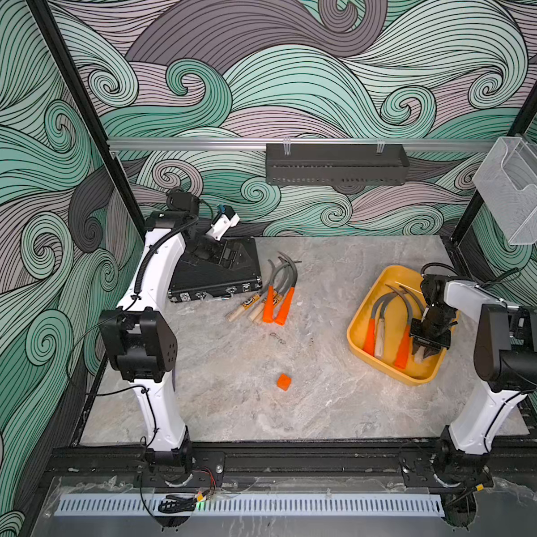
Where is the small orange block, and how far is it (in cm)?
(283, 382), 86.0 cm
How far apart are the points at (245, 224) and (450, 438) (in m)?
0.902
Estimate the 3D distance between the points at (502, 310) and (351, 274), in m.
0.603
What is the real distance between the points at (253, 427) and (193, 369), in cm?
23.1
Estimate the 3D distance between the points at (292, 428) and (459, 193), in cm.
93.2
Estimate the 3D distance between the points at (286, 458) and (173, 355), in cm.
42.1
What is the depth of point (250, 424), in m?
0.818
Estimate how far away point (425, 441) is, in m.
0.814
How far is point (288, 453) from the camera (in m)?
0.781
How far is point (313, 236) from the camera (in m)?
1.264
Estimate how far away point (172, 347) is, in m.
0.557
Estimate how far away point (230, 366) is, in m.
0.919
